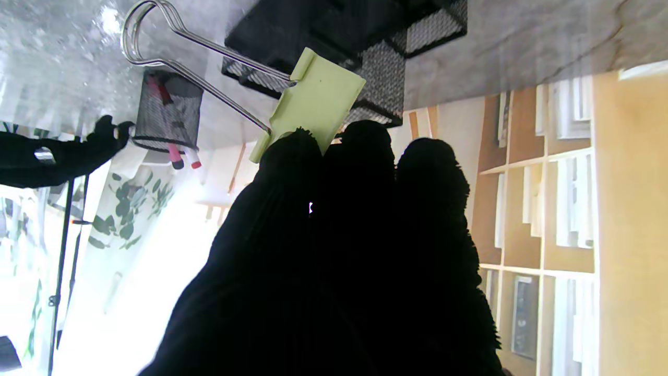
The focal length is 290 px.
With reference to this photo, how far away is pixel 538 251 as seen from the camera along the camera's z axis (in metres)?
0.292

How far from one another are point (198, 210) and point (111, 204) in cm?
51.1

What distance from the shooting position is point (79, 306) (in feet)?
3.439

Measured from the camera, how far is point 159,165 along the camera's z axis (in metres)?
1.052

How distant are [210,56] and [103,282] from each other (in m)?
1.065

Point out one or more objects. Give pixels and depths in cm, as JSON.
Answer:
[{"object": "pale green binder clip", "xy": [313, 105], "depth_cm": 11.4}]

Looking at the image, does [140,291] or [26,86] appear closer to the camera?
[26,86]

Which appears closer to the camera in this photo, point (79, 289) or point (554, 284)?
point (554, 284)

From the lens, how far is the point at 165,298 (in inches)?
31.22

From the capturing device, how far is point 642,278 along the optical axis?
9.54 inches

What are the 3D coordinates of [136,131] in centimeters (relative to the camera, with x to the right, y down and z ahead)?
(-25.9, -8.2, 38.6)

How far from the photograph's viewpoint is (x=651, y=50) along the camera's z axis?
0.258 meters

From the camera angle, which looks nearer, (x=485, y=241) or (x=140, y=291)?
(x=485, y=241)

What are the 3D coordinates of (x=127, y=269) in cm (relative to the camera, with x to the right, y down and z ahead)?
(-68.3, 26.5, 97.2)

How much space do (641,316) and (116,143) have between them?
56.3 centimetres

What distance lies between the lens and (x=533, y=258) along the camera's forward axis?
0.293 metres

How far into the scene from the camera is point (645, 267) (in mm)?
244

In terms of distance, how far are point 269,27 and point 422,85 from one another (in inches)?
8.10
